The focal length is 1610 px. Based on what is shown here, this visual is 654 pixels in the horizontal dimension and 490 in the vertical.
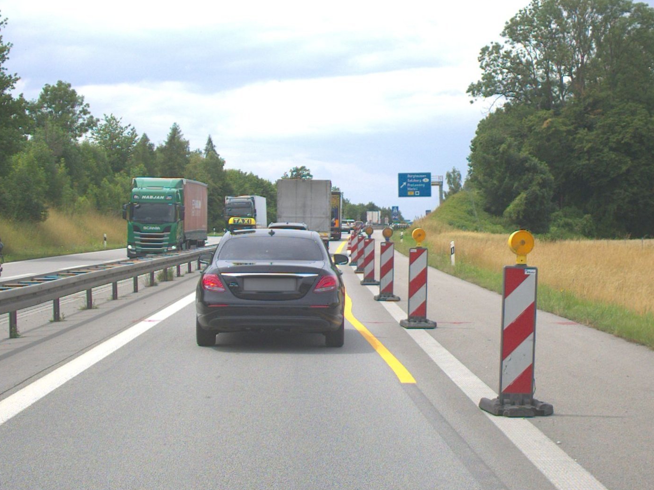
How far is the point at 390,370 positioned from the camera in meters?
17.1

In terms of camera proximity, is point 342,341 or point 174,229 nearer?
point 342,341

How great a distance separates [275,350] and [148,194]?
194ft

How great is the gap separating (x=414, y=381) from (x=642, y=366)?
10.5ft

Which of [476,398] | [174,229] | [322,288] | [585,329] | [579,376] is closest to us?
[476,398]

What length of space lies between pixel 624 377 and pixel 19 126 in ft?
214

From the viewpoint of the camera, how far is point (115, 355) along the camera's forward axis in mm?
18432

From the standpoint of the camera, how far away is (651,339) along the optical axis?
20955 mm

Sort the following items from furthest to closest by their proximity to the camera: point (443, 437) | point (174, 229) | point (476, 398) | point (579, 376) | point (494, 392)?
point (174, 229), point (579, 376), point (494, 392), point (476, 398), point (443, 437)

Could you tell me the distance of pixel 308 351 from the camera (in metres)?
19.4

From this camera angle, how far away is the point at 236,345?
20.2 meters

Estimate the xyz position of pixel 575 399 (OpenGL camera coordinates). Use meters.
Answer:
(2.21, -1.36, -14.38)

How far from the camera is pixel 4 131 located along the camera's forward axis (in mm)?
79459

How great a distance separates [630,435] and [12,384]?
6239mm

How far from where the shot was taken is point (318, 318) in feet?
59.7

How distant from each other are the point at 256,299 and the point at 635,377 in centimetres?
443

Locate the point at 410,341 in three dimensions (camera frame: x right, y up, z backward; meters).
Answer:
(1.10, -1.27, -21.22)

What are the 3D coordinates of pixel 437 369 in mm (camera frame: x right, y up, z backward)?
(1177, -1320, -17257)

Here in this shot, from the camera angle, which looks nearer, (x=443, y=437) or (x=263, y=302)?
(x=443, y=437)

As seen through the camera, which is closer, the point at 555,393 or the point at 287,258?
the point at 555,393

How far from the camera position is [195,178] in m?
79.7

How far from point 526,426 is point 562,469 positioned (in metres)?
2.17

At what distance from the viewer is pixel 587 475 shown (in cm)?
989
